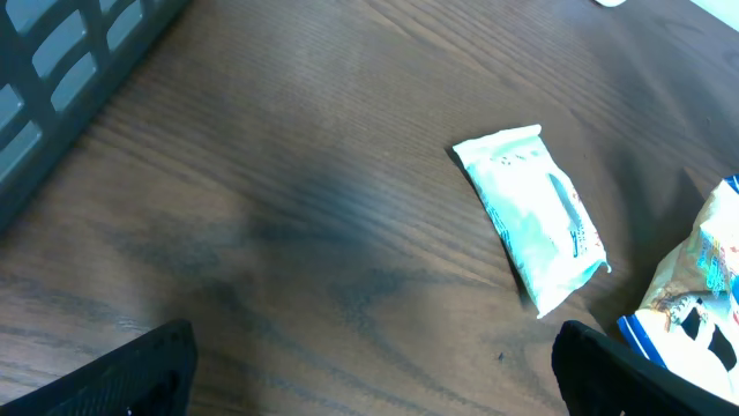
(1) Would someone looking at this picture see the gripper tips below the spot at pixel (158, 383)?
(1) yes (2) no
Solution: (2)
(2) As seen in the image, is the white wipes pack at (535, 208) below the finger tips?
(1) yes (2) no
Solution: (2)
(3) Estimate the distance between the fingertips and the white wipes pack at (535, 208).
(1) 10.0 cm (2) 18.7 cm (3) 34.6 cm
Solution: (2)
